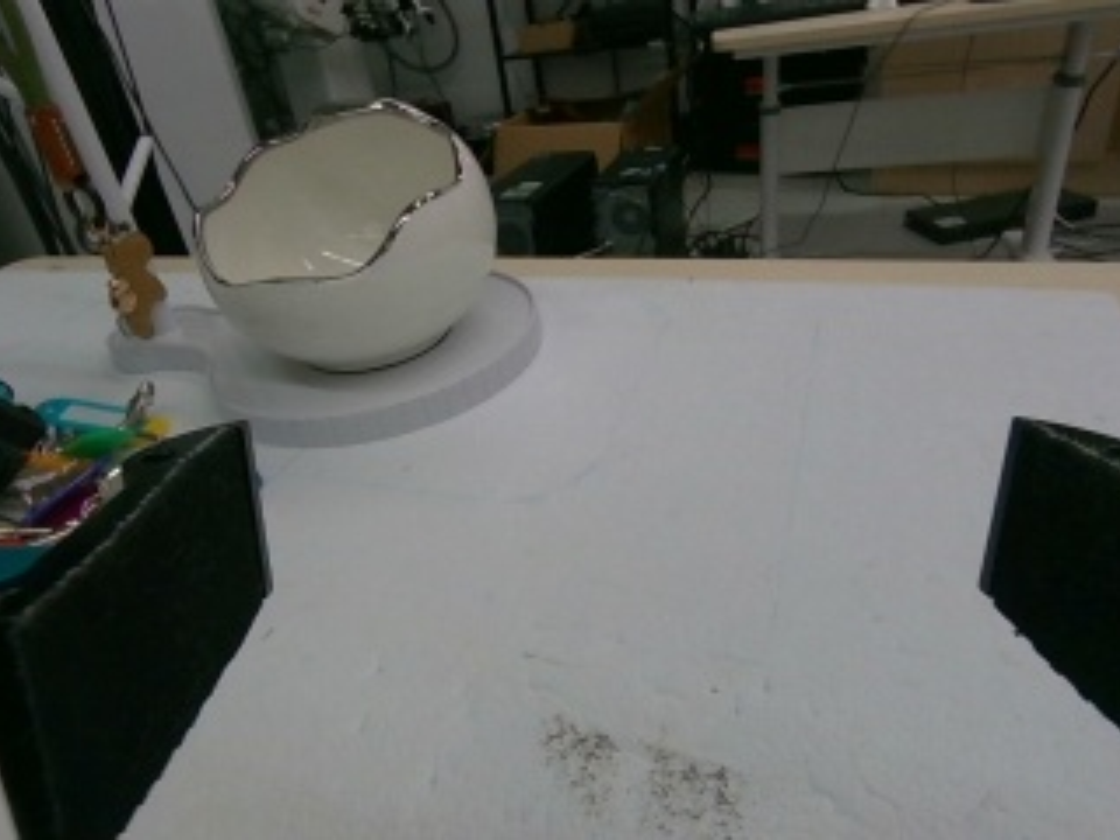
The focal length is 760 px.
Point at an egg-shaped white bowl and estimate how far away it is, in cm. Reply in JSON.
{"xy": [344, 229], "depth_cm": 39.1}
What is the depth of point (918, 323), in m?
0.343
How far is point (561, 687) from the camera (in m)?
0.205
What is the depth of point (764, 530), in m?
0.245
